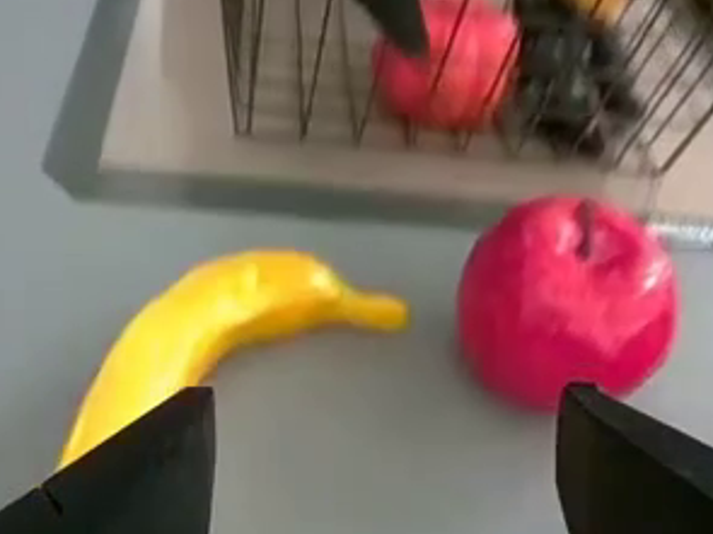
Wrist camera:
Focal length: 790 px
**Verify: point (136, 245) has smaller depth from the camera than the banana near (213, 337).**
no

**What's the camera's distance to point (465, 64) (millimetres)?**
393 millimetres

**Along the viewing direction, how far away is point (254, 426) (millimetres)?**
287 millimetres

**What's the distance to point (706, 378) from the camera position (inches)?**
13.4 inches

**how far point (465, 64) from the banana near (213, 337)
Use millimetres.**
200 millimetres

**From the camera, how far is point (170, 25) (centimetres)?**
46.4 centimetres

